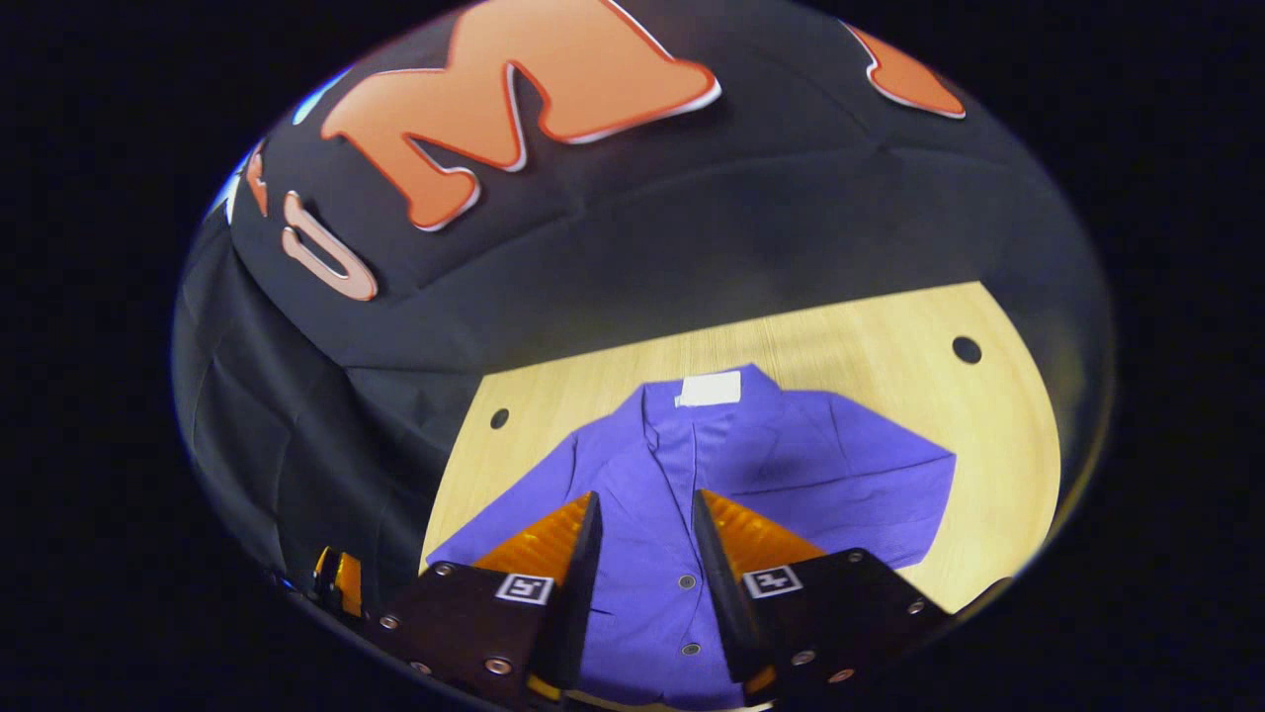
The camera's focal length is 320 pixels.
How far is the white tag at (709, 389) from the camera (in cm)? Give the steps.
True size ≈ 8.4 cm
Edges: (682, 392), (740, 386)
Apparent size = √((740 − 682)² + (392 − 386)²) = 58 px
Depth = focal length × true size / apparent size = 320 × 8.4 / 58 = 46.3 cm
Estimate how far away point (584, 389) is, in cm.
56.4
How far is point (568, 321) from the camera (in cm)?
49.5
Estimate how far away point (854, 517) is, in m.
0.24
